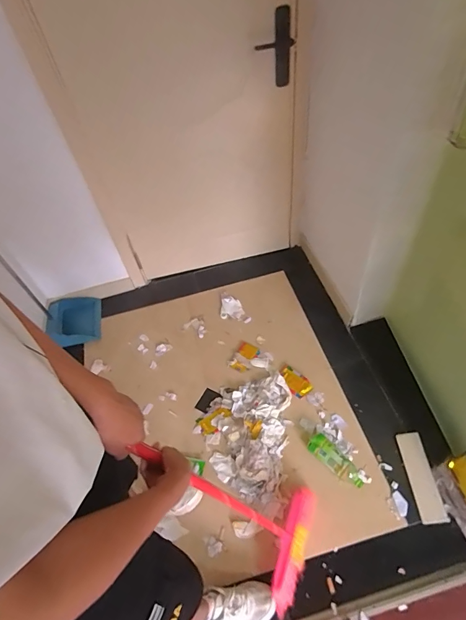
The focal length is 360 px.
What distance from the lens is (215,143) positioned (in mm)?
1479

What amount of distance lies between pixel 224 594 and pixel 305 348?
2.811 ft

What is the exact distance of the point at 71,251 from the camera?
1.573m

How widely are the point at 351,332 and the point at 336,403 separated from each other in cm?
30.7

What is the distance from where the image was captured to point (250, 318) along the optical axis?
1620mm

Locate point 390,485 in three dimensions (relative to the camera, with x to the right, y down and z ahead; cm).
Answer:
(49.7, 55.6, 115.5)

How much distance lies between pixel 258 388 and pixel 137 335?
59.7 centimetres

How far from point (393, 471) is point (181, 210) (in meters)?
1.325

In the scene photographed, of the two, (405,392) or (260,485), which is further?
(405,392)

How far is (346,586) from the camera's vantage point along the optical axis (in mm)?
1015

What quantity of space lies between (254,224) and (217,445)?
3.193ft

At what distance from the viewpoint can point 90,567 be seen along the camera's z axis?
1.050ft

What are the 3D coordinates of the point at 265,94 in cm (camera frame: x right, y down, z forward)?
(11.6, -77.1, 130.3)

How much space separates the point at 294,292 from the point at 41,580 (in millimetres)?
1464

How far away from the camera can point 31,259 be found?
1.527 m

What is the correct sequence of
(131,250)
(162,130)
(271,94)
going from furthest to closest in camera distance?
1. (131,250)
2. (162,130)
3. (271,94)

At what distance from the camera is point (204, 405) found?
1.386 metres

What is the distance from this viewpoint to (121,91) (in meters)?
1.404

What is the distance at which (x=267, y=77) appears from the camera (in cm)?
125.9

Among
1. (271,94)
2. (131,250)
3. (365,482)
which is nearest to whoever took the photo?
(365,482)

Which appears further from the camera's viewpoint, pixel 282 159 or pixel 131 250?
pixel 131 250

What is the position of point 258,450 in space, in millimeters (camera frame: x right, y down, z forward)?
(87, 475, 1234)
